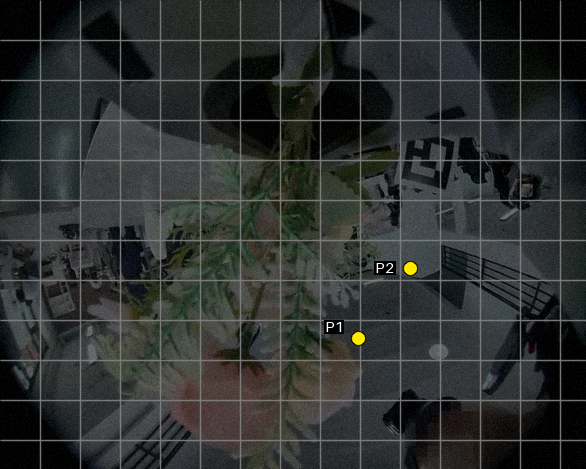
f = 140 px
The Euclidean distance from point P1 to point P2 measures 11.4 feet.
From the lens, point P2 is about 10.5 feet away.
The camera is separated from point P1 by 14.4 feet.
